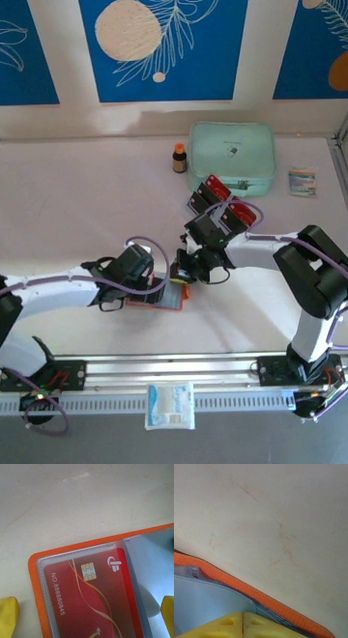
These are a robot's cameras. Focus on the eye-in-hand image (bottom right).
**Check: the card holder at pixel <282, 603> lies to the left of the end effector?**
No

